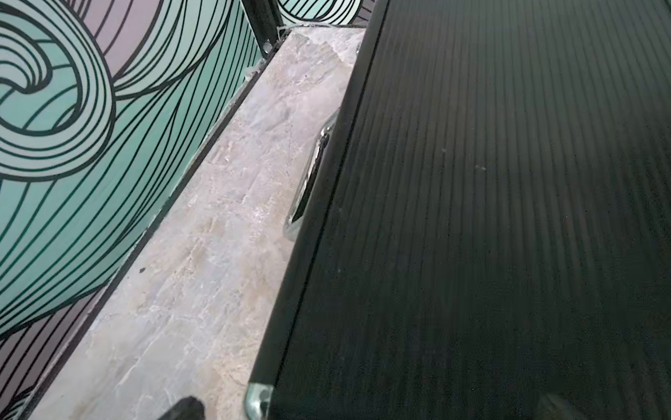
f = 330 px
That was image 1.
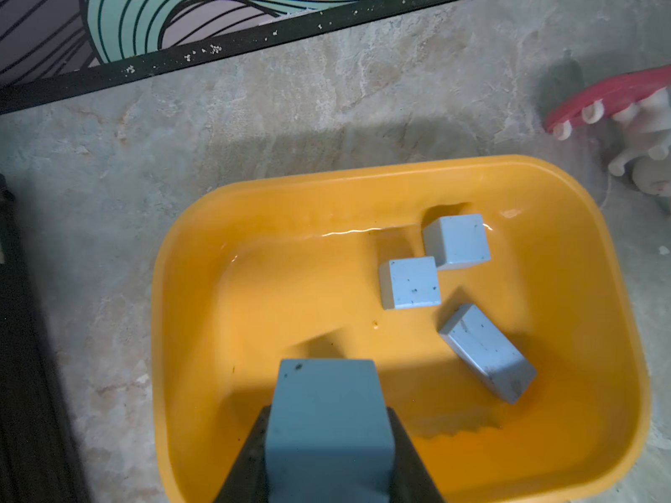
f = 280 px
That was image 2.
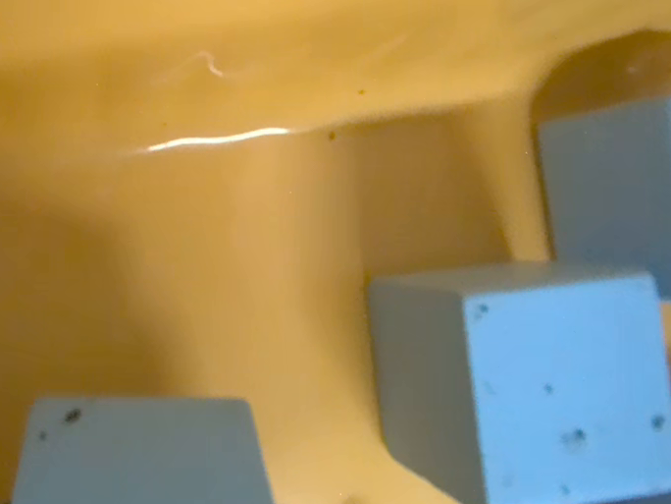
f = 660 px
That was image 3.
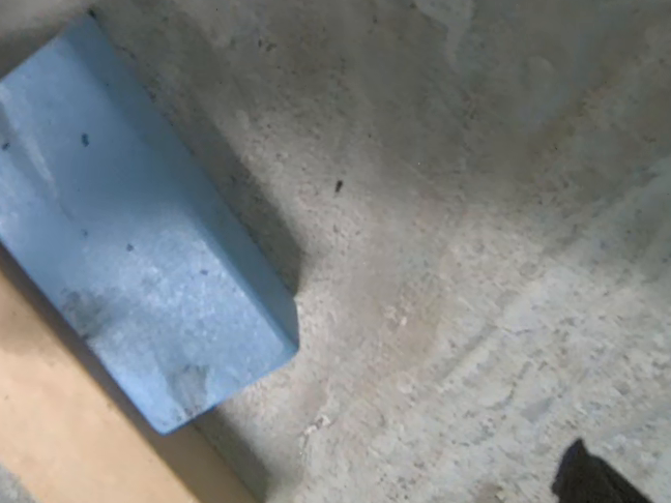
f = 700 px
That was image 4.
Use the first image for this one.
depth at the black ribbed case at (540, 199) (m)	0.139
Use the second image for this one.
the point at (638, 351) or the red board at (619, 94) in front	point at (638, 351)
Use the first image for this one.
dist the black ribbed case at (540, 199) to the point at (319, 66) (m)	0.272
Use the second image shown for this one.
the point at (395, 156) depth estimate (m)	0.232
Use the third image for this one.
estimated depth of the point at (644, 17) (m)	0.120
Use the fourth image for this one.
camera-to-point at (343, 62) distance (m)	0.111
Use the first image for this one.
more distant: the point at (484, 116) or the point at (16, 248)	point at (16, 248)
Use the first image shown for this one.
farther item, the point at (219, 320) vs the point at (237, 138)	point at (237, 138)
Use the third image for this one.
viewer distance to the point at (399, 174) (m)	0.130
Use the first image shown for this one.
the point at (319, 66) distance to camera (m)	0.351
